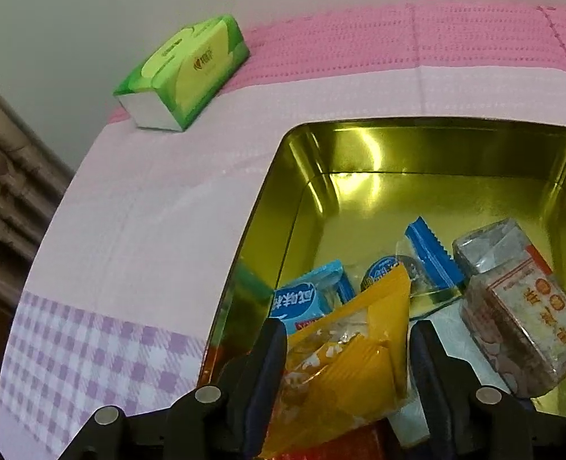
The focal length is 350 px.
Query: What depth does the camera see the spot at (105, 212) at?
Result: approx. 32.6 cm
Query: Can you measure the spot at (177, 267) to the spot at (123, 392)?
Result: approx. 9.9 cm
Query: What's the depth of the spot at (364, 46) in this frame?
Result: approx. 31.8 cm
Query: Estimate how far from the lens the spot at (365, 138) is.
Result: approx. 19.7 cm
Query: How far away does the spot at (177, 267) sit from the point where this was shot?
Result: approx. 24.6 cm
